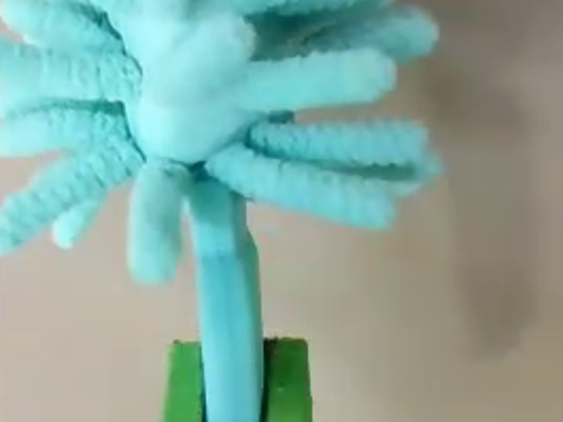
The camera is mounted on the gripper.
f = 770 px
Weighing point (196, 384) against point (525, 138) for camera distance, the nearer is point (196, 384).
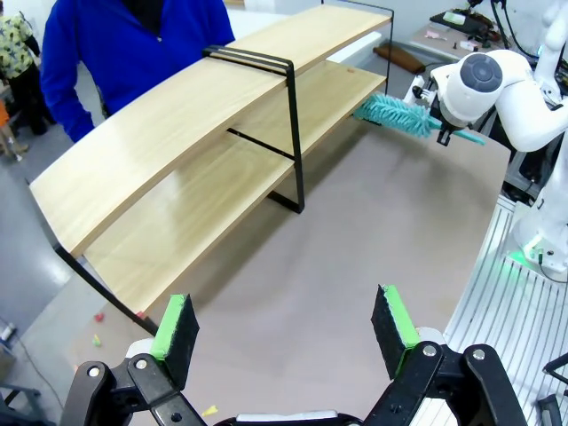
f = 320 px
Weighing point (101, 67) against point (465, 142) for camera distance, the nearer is point (101, 67).
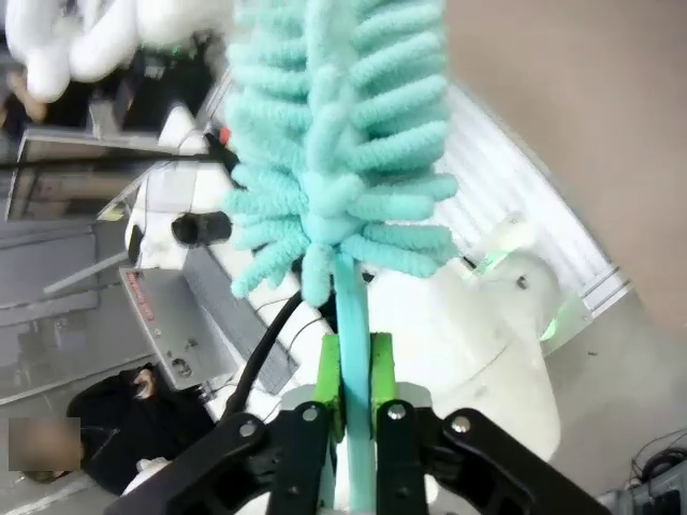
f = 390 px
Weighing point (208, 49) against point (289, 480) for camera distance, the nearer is point (289, 480).
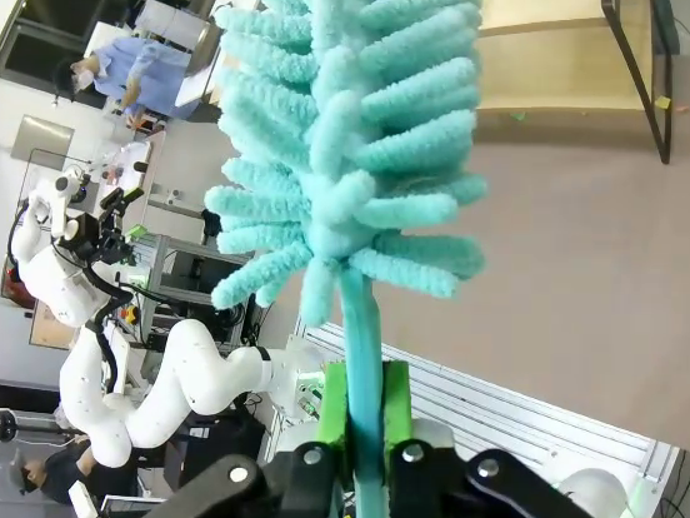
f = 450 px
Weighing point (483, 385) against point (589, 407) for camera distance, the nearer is point (589, 407).
